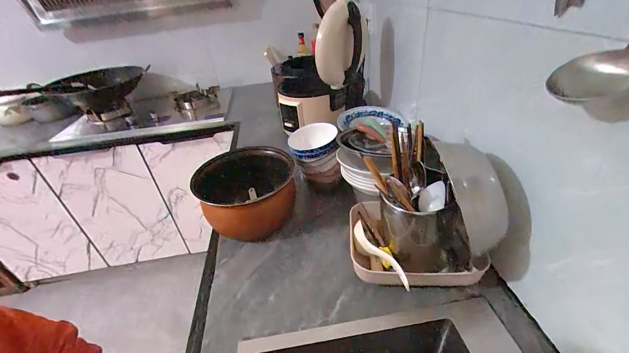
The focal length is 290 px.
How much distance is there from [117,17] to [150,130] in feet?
1.365

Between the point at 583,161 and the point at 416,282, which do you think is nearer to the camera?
the point at 416,282

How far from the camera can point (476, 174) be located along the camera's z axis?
0.447 m

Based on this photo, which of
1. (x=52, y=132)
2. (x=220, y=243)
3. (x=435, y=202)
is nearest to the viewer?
(x=435, y=202)

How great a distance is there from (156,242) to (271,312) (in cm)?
123.5

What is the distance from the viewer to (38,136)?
1.296 meters

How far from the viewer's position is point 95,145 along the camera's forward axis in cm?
115.0

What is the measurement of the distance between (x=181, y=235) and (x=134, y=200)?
0.294 metres

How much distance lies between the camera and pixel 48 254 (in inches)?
53.66

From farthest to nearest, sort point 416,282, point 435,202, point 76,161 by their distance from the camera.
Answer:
point 76,161, point 416,282, point 435,202

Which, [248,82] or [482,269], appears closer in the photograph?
[482,269]

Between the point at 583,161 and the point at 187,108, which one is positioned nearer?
the point at 583,161

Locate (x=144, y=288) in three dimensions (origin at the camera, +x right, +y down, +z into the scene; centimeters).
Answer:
(-86.4, 56.9, 146.8)

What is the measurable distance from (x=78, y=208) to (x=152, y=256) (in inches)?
16.73

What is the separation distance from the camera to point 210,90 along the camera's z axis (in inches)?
53.30

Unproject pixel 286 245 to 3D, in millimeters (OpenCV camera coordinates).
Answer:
(-61, 150, 628)

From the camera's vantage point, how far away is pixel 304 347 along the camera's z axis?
466mm

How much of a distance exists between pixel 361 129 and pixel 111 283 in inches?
58.93

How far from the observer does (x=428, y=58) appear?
75.4cm

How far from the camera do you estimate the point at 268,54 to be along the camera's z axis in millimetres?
1388

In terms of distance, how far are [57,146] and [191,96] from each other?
1.770ft

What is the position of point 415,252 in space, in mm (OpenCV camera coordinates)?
(180, 136, 514)

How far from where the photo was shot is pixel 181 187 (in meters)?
1.323
